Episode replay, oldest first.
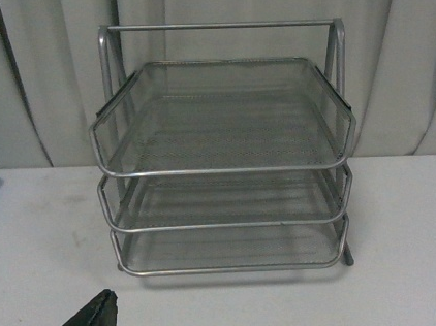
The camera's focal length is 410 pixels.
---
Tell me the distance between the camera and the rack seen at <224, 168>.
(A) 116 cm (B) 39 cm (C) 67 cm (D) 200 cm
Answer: (B)
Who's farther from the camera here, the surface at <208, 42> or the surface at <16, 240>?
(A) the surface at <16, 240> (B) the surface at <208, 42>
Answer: (B)
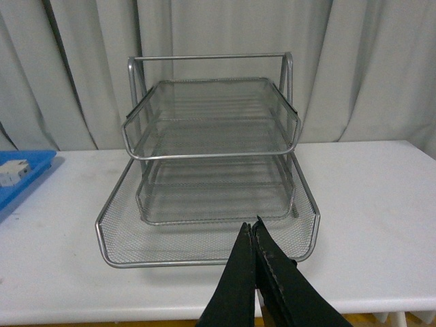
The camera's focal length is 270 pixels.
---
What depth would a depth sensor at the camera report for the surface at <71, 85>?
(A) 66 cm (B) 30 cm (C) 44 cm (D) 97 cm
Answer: (A)
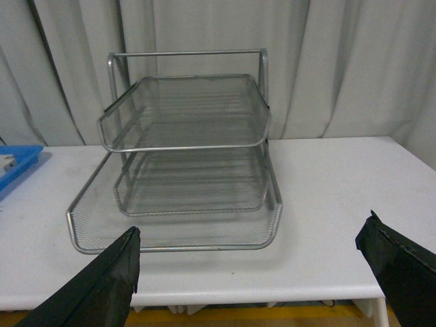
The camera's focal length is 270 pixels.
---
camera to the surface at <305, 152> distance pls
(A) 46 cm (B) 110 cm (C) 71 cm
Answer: (C)
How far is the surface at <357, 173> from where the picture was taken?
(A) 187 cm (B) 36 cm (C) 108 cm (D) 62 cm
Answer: (D)
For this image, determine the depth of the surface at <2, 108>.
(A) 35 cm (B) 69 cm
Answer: (B)
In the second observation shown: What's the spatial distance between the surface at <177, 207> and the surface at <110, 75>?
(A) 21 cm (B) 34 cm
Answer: (B)
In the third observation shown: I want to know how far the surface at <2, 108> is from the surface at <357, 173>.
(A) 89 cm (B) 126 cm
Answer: (A)
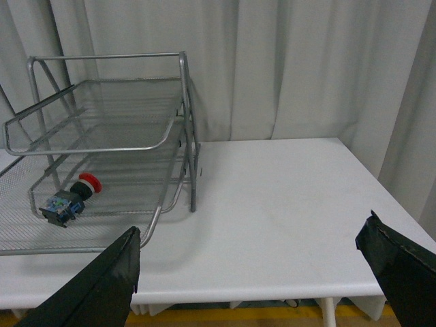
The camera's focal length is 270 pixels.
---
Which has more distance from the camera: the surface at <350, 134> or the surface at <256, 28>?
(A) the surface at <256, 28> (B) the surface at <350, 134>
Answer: (B)
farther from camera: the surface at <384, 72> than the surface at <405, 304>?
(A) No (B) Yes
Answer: (B)
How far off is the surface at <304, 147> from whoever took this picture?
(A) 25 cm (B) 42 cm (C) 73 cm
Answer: (C)
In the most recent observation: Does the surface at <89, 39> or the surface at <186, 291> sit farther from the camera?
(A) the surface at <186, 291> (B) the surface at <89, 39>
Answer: (B)
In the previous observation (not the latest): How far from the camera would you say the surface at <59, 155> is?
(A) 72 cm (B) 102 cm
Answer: (A)
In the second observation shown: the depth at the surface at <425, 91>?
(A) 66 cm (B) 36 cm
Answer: (A)
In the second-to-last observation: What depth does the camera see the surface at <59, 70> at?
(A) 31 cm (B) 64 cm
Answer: (B)
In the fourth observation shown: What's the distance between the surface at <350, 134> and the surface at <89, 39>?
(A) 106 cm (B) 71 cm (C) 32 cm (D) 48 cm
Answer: (B)
